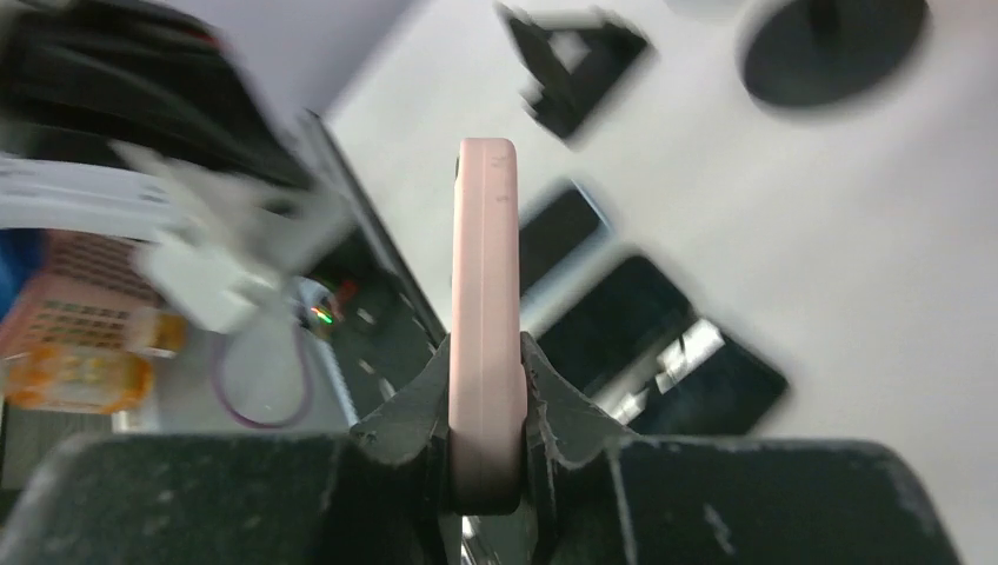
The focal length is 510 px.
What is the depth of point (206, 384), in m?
0.699
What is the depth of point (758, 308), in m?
0.335
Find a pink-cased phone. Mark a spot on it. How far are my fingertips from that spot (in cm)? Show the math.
Where the fingertips would meet: at (491, 341), depth ≈ 15.0 cm
Pink-cased phone: at (486, 411), depth ≈ 8.6 cm
Forward = object depth - fingertip depth = 8.6 - 15.0 = -6.4 cm
Right of the fingertips ≈ 0.0 cm
Down from the fingertips ≈ 0.5 cm
Straight-line distance = √(forward² + right² + down²) = √((-6.4)² + 0.0² + 0.5²) = 6.4 cm
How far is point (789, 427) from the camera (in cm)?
30.7
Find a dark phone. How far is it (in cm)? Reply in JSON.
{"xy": [566, 223], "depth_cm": 42.6}
